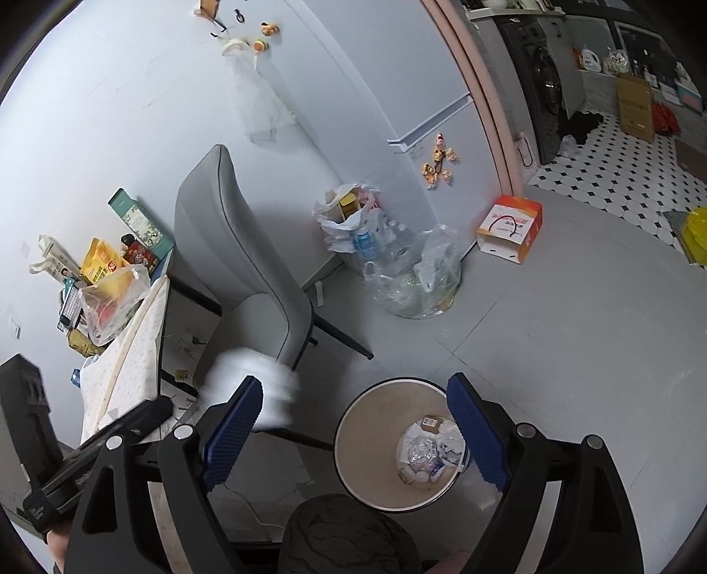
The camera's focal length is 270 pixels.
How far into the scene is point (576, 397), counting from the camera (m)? 0.558 m
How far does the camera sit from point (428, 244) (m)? 0.833 m
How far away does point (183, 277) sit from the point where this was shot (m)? 1.046 m
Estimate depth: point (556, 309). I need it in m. 0.734 m
